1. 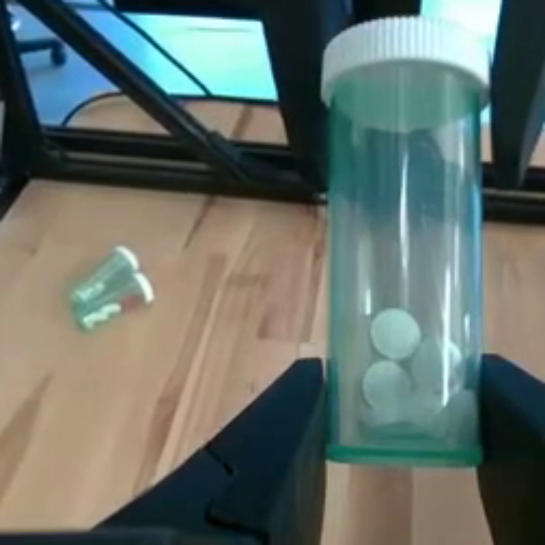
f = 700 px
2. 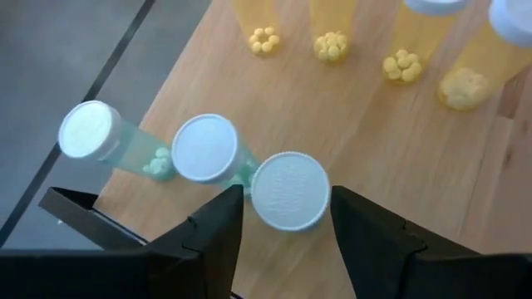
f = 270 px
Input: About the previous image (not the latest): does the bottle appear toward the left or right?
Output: right
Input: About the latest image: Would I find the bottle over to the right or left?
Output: left
